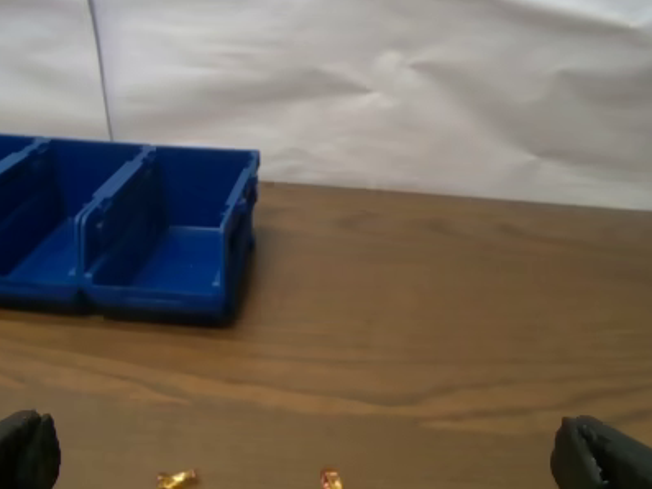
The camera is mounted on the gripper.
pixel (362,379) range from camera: 34.7 centimeters
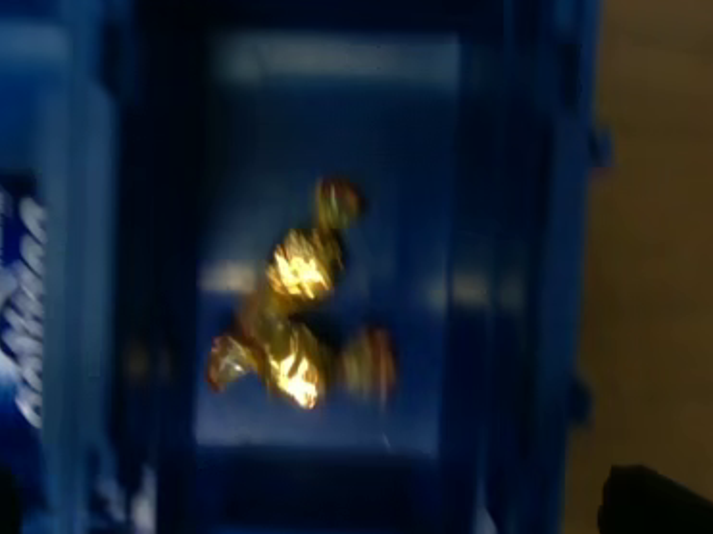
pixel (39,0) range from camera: 17.5 centimeters
